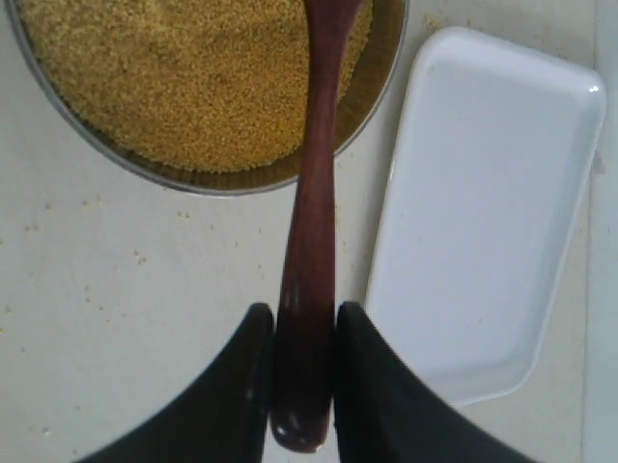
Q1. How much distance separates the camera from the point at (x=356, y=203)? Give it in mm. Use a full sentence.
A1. The depth of the point at (x=356, y=203) is 287 mm.

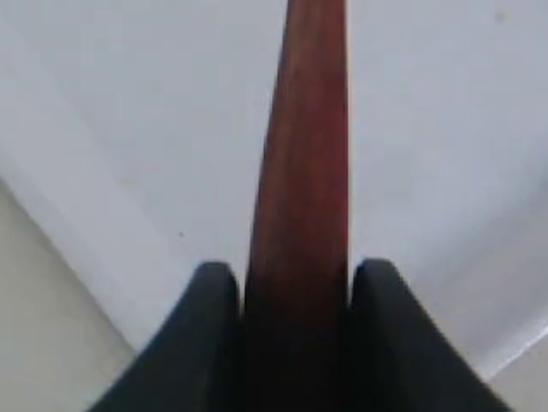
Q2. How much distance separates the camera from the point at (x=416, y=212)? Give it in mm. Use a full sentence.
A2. The depth of the point at (x=416, y=212) is 199 mm.

